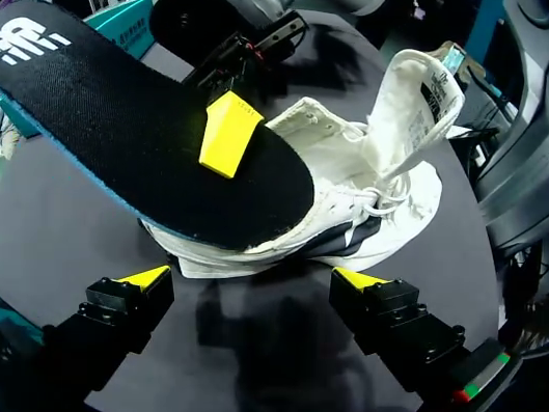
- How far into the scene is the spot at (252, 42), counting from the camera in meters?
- 0.123m.
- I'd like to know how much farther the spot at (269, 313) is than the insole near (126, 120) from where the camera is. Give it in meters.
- 0.112m.
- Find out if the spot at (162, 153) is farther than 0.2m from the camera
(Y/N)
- N.
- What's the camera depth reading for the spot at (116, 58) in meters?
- 0.061m.
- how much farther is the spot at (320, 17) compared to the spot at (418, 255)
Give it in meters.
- 0.320m.
